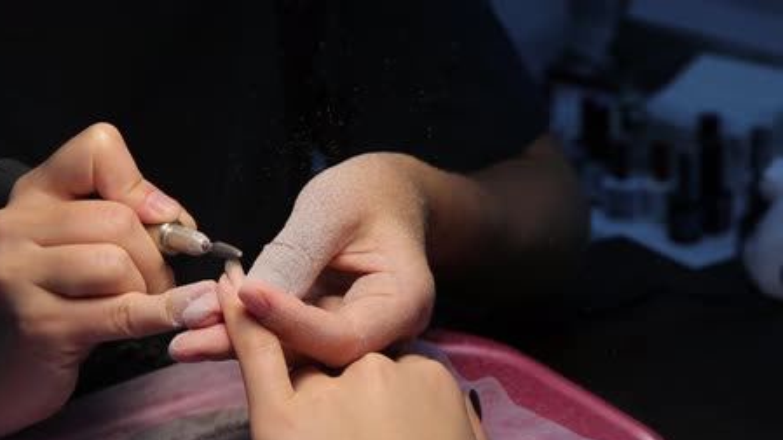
Input: Is it the nail polish bottle at <714, 177> or the spot at <131, 224> that's closer to the camera?
Output: the spot at <131, 224>
Input: Ranking the spot at <473, 374> and the spot at <776, 226> by distance from the camera, which comes out farther?
Output: the spot at <776, 226>
Input: How far away from the viewer does the spot at <672, 316> sit? In centimetres, please.
Output: 82.6 centimetres
Input: Between the nail polish bottle at <714, 177> and the spot at <131, 224>, what's the distance? In centimetres, please.
Output: 49.3 centimetres
Input: How much distance lies between the spot at <473, 374> and the spot at <776, 226>, point to point? In centimetres, please.
Output: 23.9 centimetres
